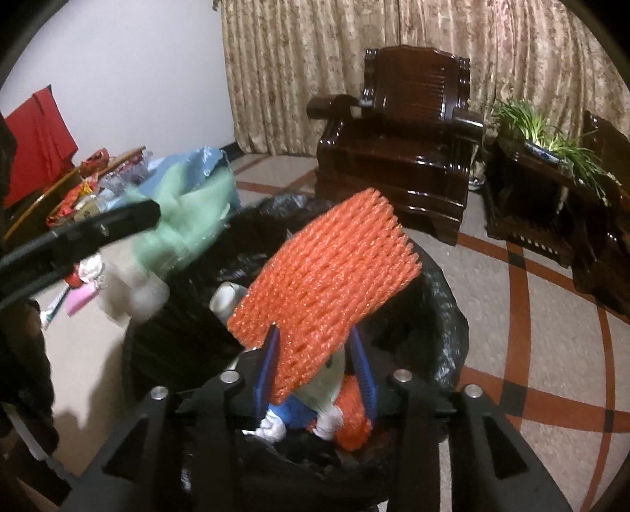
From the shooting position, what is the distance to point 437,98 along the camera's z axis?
108.0cm

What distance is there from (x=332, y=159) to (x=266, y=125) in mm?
1406

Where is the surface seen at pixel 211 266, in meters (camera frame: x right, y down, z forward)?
(-0.143, -0.003, 0.312)

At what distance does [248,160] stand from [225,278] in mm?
2284

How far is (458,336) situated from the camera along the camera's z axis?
16.4cm

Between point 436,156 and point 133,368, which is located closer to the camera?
point 133,368

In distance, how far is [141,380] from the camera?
175 mm

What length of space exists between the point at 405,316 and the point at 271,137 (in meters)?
2.415

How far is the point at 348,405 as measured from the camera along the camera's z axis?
22.6 cm

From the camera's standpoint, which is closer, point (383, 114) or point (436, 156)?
point (436, 156)

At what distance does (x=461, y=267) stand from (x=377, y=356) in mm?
1044

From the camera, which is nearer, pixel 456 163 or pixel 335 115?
pixel 456 163

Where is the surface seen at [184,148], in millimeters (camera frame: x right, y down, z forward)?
(-1261, -1157, 1881)

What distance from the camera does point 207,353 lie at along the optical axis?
28.0 cm

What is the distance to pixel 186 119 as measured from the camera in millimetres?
1742

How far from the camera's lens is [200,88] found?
168.7cm

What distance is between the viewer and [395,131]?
133.1 centimetres

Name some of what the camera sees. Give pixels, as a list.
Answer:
- tiled floor [532,315]
- orange foam net sleeve [327,284]
